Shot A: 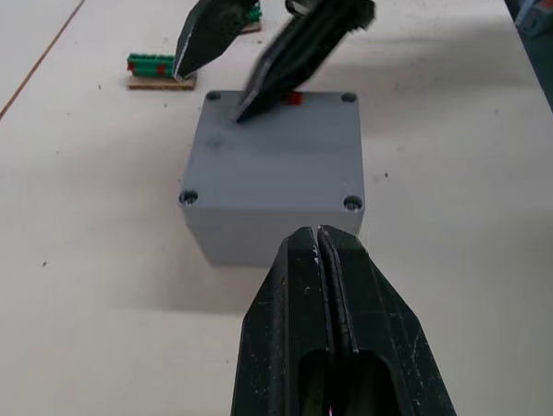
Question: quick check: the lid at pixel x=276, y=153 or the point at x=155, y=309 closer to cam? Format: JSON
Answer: {"value": "lid at pixel x=276, y=153"}

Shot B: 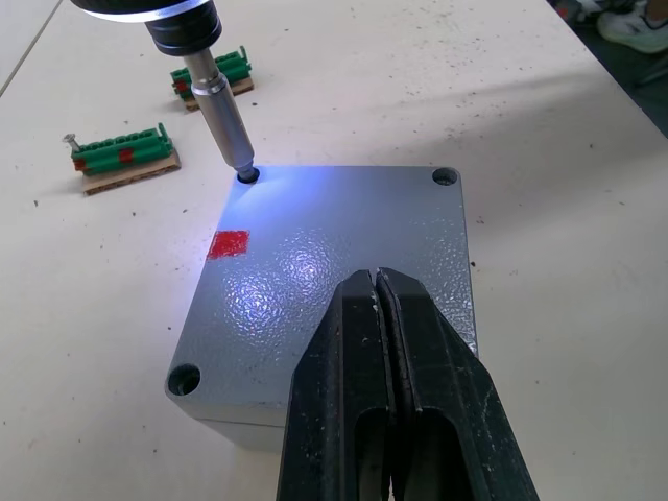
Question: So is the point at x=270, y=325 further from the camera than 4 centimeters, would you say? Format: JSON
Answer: {"value": true}

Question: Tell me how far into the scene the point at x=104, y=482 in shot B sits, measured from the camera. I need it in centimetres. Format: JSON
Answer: {"value_cm": 13.4}

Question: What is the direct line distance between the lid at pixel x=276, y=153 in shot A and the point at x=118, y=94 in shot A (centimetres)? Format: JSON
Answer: {"value_cm": 17.3}

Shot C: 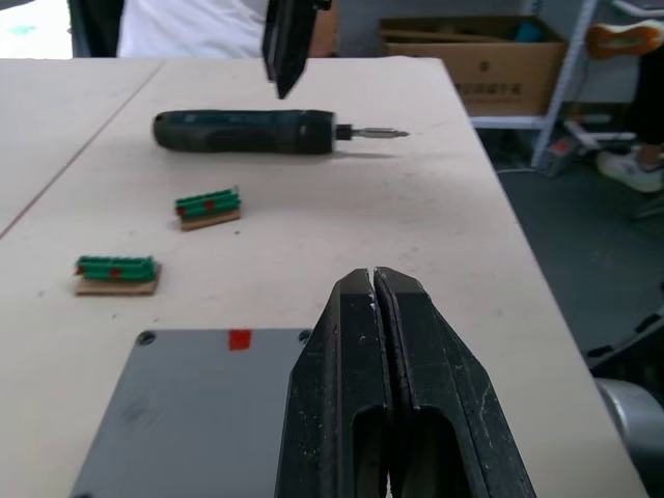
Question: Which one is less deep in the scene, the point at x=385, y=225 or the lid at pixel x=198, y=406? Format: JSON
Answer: {"value": "lid at pixel x=198, y=406"}

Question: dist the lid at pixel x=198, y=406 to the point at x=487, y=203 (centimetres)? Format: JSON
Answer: {"value_cm": 26.8}

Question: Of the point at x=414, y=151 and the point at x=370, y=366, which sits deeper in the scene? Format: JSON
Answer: {"value": "point at x=414, y=151"}

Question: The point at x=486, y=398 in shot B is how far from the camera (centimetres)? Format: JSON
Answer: {"value_cm": 6.1}

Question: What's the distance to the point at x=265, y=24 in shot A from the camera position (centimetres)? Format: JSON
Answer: {"value_cm": 30.9}

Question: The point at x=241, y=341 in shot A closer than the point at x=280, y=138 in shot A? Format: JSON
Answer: {"value": true}

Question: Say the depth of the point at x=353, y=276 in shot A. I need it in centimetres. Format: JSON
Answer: {"value_cm": 6.9}

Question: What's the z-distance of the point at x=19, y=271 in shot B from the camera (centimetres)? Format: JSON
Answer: {"value_cm": 18.8}

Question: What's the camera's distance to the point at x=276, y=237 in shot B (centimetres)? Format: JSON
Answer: {"value_cm": 11.9}

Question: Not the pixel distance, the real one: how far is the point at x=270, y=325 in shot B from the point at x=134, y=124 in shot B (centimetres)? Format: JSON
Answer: {"value_cm": 20.2}

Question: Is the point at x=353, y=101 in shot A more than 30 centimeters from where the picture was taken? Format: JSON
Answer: {"value": false}

